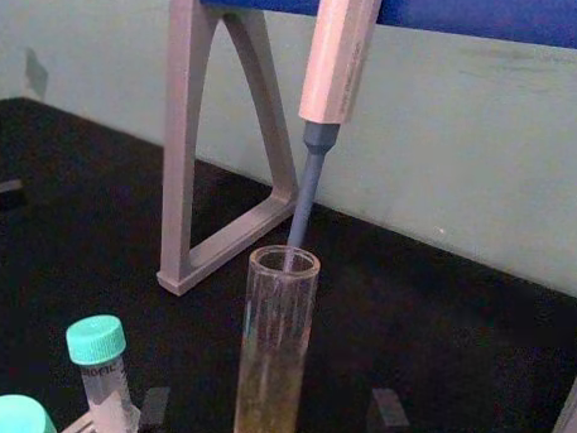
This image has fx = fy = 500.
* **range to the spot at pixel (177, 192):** 13.9 inches.
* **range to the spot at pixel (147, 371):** 12.5 inches.
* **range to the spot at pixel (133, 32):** 21.8 inches.
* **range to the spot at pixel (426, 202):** 16.7 inches.
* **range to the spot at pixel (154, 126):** 24.1 inches.
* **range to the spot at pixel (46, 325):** 13.9 inches.
